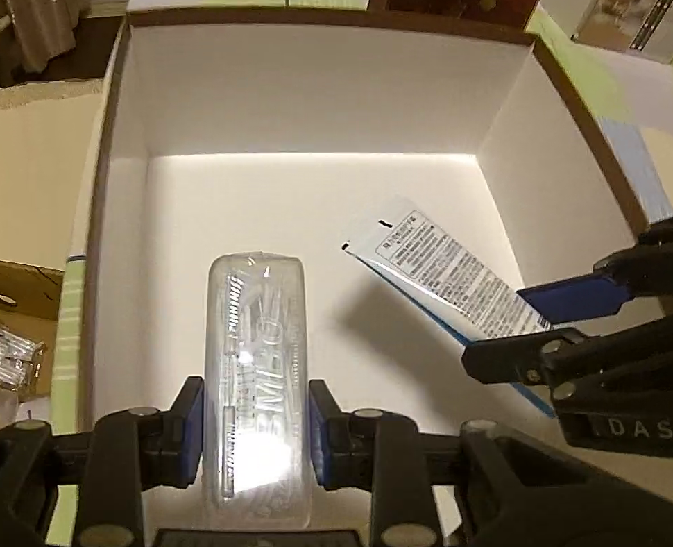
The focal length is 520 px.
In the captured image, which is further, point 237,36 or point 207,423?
point 237,36

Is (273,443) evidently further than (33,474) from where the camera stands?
Yes

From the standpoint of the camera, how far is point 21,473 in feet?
0.216

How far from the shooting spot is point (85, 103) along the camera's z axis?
0.662 meters

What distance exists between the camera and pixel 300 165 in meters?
0.332

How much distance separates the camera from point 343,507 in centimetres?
23.1

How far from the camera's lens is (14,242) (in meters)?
0.542

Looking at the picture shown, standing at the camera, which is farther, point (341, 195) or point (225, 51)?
point (341, 195)

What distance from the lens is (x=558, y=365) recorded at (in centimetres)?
16.0

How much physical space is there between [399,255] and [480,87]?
0.162 meters

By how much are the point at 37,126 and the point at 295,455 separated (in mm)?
701

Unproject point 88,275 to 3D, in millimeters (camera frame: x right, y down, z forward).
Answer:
(-90, 1, 174)

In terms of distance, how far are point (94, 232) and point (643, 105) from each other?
21.42 inches

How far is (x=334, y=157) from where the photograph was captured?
13.37 inches

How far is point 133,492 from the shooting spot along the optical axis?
2.65 inches

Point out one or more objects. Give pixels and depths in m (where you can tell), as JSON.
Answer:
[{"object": "clear case", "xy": [257, 377]}, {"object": "white box", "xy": [305, 100], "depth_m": 0.295}]

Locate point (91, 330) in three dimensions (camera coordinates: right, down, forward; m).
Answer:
(-0.087, 0.021, 0.169)

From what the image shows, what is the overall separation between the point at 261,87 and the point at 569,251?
7.82 inches
